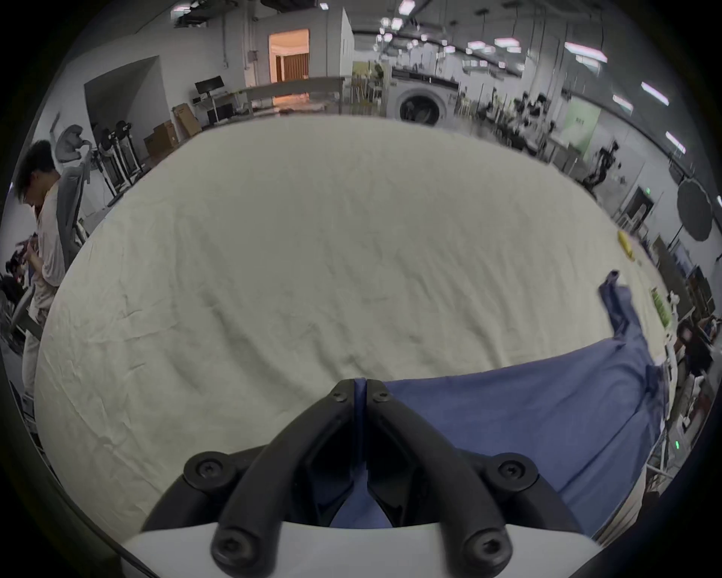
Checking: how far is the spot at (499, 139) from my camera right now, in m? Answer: I'd say 3.625 m.
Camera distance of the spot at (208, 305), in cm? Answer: The depth is 16.7 cm.
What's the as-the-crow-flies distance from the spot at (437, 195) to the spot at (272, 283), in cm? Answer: They're about 27.0 cm apart.
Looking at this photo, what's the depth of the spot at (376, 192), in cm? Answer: Maybe 28.7 cm.
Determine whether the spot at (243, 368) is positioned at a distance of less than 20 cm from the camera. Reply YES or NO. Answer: YES.
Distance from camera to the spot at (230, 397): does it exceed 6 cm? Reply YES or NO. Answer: YES.
